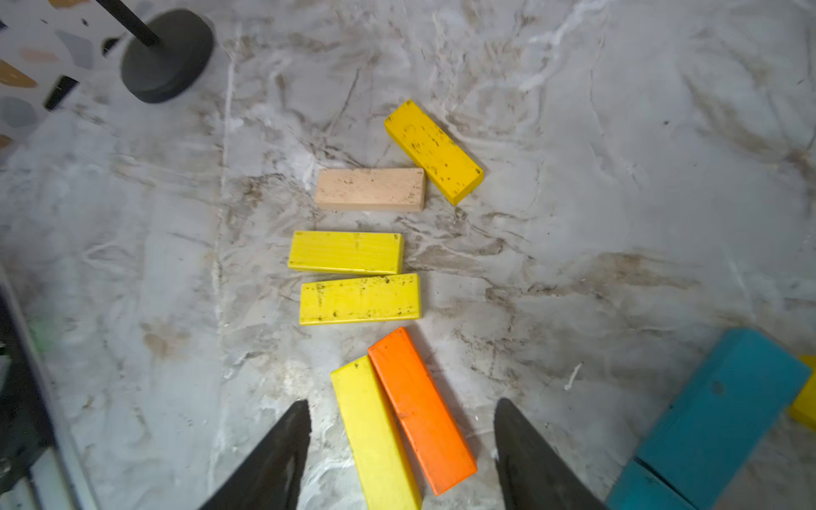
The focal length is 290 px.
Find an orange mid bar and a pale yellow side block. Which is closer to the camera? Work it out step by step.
Orange mid bar: at (432, 429), depth: about 17.8 cm
Pale yellow side block: at (378, 298), depth: about 20.4 cm
Depths: 17.8 < 20.4
Closer to the camera: orange mid bar
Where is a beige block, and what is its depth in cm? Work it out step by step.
Position in the image: (358, 188)
Endpoints: (316, 189), (424, 189)
Size in pixels = 424 - 316 = 108 px
Actual size: about 8.9 cm
Distance from the camera = focal length * actual size / size in pixels = 290 * 8.9 / 108 = 23.9 cm
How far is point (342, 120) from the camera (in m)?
0.268
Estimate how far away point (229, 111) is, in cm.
30.0
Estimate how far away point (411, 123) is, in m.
0.234
